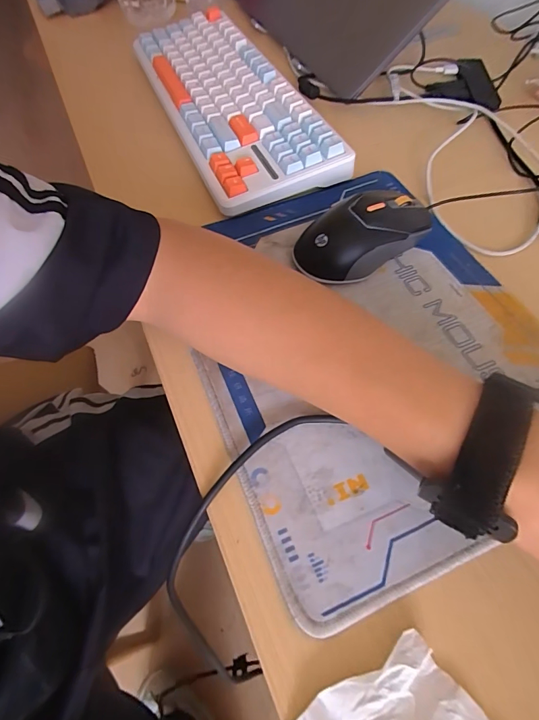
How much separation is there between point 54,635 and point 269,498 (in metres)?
0.284

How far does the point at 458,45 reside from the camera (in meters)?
0.525

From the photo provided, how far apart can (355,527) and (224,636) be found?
2.604 ft

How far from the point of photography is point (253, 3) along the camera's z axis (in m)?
0.583

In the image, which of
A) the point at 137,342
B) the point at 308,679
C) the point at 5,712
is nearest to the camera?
the point at 308,679

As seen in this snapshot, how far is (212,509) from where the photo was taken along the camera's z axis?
248 millimetres

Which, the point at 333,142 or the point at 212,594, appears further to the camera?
the point at 212,594

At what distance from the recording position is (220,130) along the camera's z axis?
0.374 meters

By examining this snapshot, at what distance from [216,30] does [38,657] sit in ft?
2.361

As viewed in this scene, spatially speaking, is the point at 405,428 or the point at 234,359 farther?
the point at 234,359

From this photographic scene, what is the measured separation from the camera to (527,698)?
229mm

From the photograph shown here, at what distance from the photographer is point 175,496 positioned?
0.489 meters

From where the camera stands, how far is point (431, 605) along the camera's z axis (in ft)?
0.775

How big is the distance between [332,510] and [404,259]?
20.6 cm

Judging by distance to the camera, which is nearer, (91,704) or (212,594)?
(91,704)

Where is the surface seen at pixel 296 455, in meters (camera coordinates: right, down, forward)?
(0.015, 0.057, 0.261)

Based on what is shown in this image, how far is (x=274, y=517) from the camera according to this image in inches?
9.65

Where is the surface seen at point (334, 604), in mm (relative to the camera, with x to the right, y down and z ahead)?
(31, 124, 229)

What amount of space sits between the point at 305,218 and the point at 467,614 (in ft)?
0.973

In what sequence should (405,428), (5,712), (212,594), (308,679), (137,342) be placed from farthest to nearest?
(137,342) > (212,594) > (5,712) > (308,679) > (405,428)

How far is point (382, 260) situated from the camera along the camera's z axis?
1.052ft

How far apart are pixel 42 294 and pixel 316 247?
0.660 feet

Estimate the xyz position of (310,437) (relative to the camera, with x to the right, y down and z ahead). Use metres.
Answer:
(0.025, 0.047, 0.267)
